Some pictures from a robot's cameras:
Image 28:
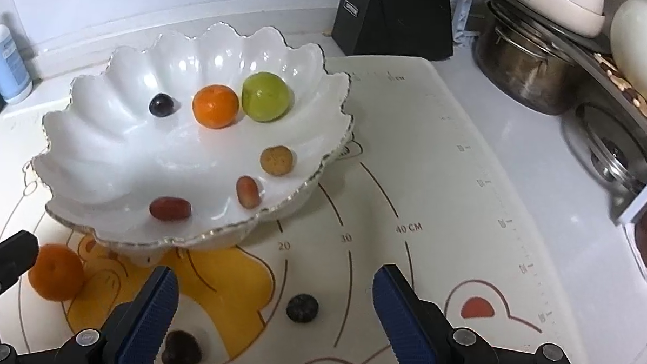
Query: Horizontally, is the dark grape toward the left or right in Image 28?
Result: left
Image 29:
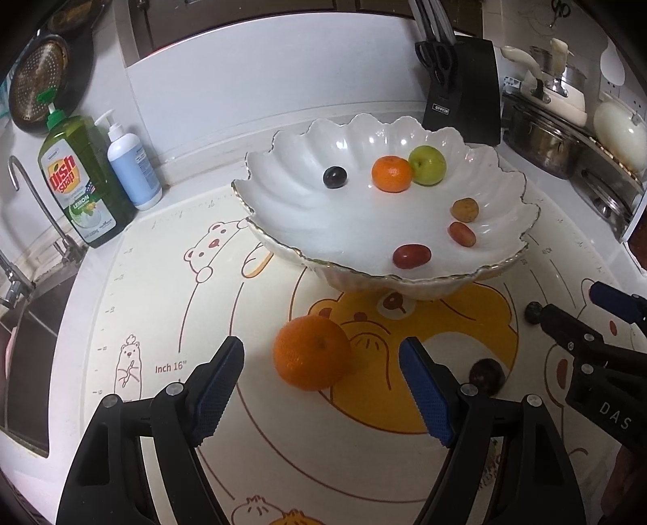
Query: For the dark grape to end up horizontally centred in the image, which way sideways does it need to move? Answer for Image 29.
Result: left
